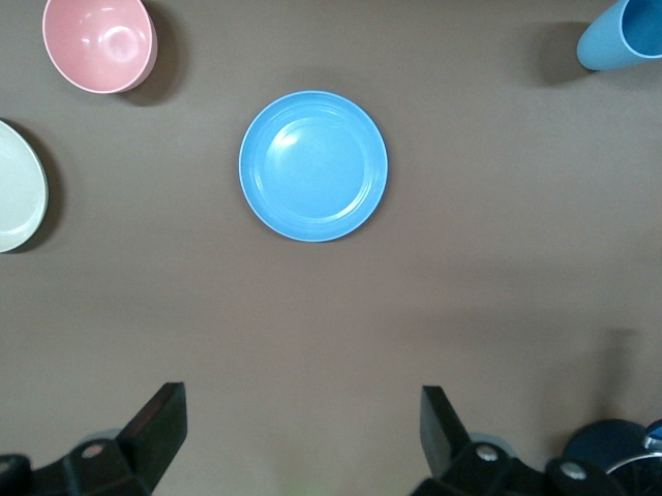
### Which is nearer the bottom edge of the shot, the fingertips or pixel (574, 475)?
pixel (574, 475)

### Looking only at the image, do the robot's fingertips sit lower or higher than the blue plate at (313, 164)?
lower

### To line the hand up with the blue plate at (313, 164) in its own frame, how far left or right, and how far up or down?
left: 0.012 metres, then up: 0.130 metres

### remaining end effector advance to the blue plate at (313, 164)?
0.404 metres

